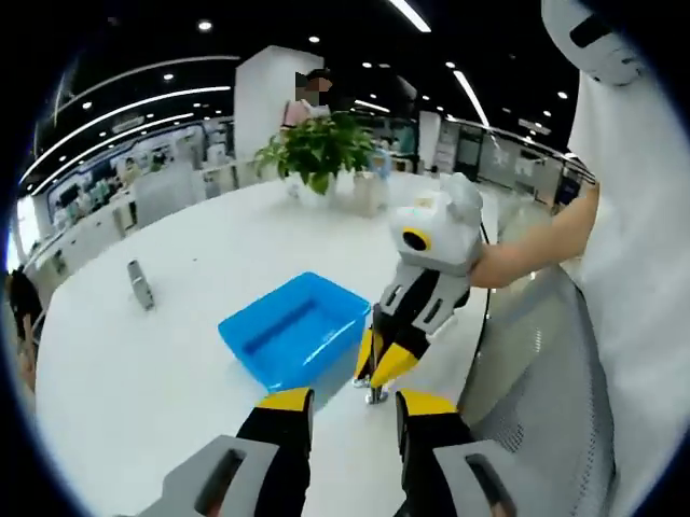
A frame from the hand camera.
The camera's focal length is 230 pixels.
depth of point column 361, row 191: 65.5 centimeters.
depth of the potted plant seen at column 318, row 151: 54.9 centimeters.
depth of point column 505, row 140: 376.0 centimeters.
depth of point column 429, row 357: 29.2 centimeters.
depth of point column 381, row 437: 20.0 centimeters.
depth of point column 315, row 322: 32.8 centimeters.
